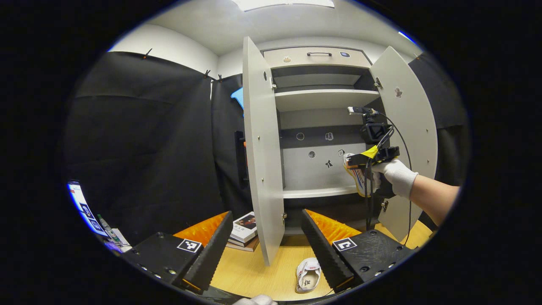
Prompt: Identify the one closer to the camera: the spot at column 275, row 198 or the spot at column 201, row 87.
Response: spot at column 275, row 198

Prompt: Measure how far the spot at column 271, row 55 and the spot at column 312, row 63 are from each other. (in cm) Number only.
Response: 17.7

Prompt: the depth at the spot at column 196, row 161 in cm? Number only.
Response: 78.1

